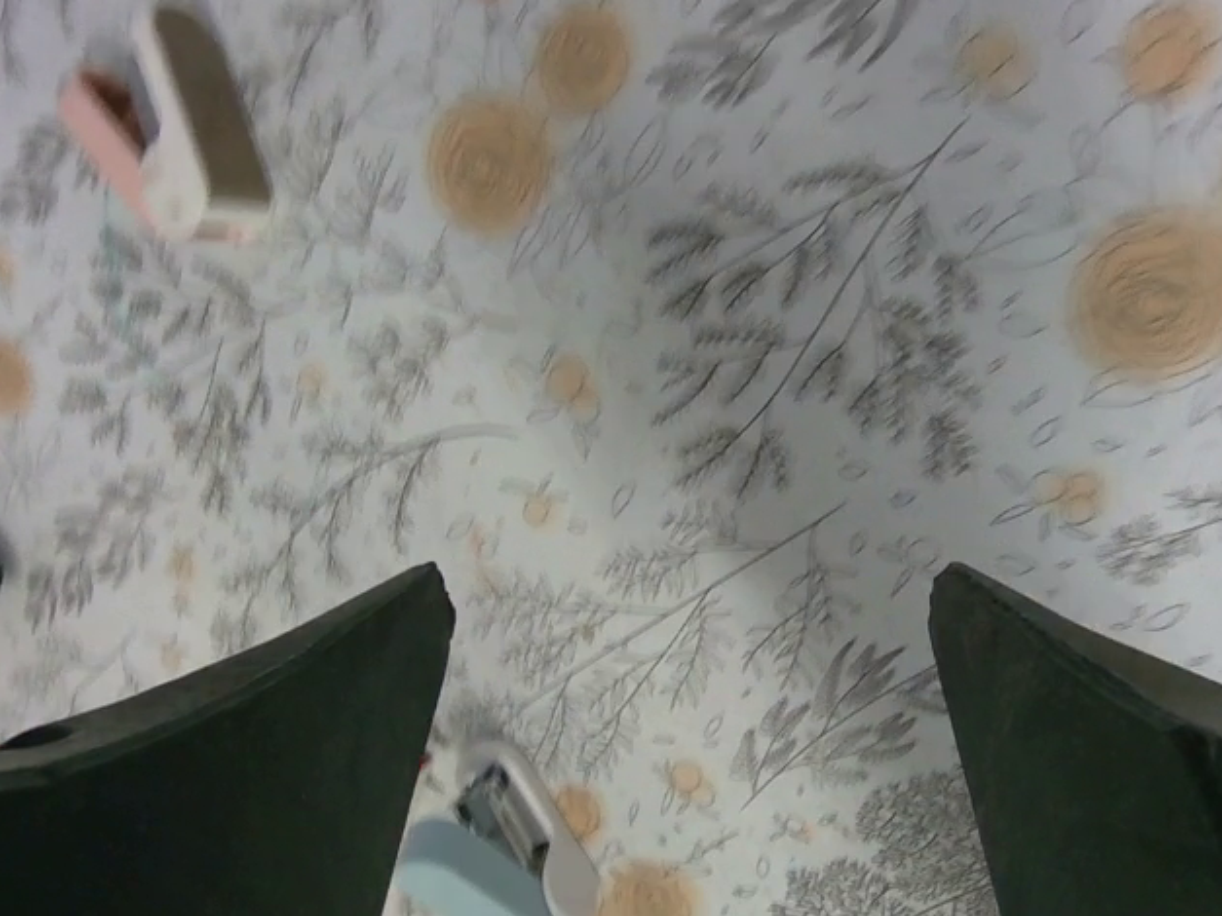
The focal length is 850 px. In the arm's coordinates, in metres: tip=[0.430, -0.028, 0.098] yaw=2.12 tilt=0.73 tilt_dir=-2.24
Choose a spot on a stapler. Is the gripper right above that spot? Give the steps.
Stapler: pixel (176, 154)
Going straight down, the gripper lands at: (789, 478)
Offset right in the picture ≈ -0.174 m
Offset up in the picture ≈ 0.091 m
Picture right, in the arm's axes = (cos(yaw), sin(yaw)) = (cos(2.12), sin(2.12)) = (-0.522, 0.853)
Picture up, in the arm's axes = (-sin(yaw), cos(yaw)) = (-0.853, -0.522)
Move = offset right × picture right + offset up × picture up = -0.174 × (-0.522, 0.853) + 0.091 × (-0.853, -0.522) = (0.013, -0.196) m
New position = tip + move = (0.430, -0.028) + (0.013, -0.196) = (0.443, -0.224) m
Length of the move = √(0.013² + (-0.196)²) = 0.196 m
Lined up (within 0.02 m)? 0.196 ≥ 0.02, so no
